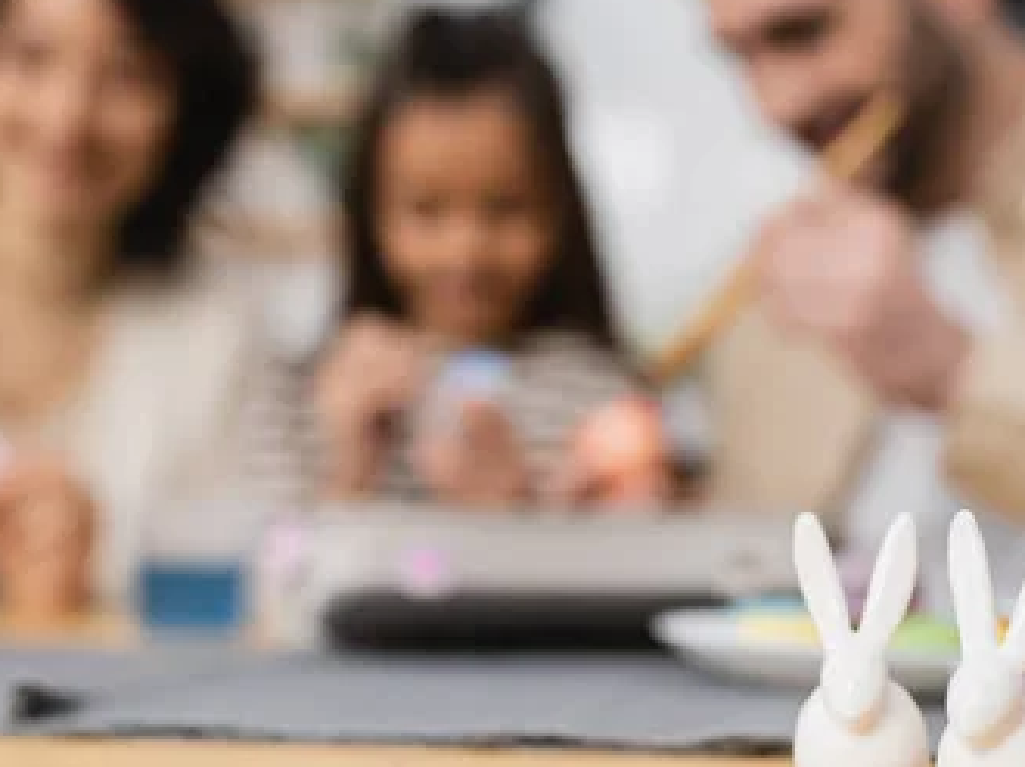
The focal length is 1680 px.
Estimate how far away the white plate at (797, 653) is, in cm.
64.8
